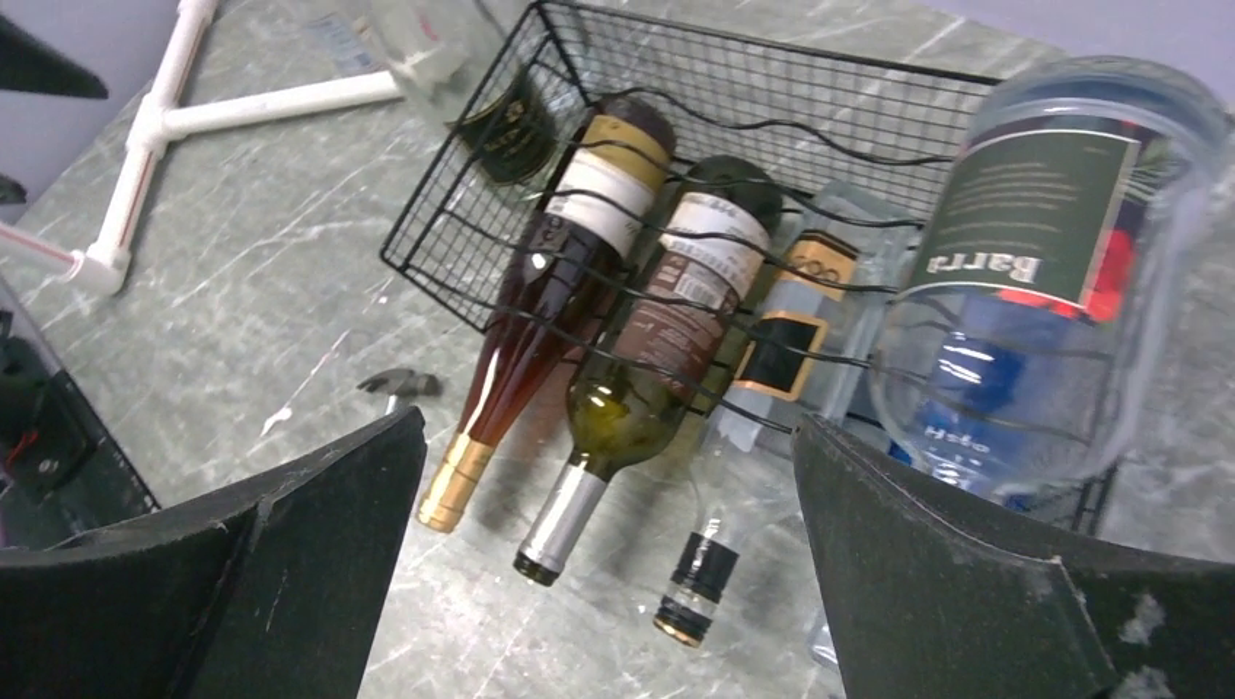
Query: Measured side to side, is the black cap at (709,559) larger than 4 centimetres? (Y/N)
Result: N.
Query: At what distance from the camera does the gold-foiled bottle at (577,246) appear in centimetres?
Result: About 42.0 centimetres.
